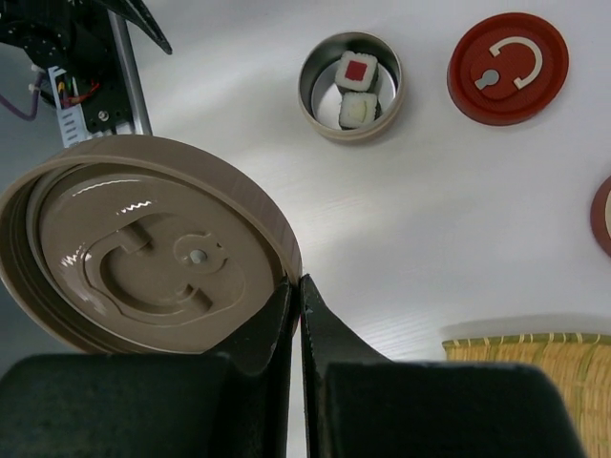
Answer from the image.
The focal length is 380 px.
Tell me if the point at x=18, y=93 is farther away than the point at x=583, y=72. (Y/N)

Y

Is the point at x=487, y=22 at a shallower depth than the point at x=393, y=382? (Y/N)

N

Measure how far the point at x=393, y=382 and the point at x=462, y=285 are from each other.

41.3 cm

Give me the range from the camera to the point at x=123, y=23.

51.9 cm

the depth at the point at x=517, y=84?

38.7 cm

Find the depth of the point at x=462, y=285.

40.9 cm

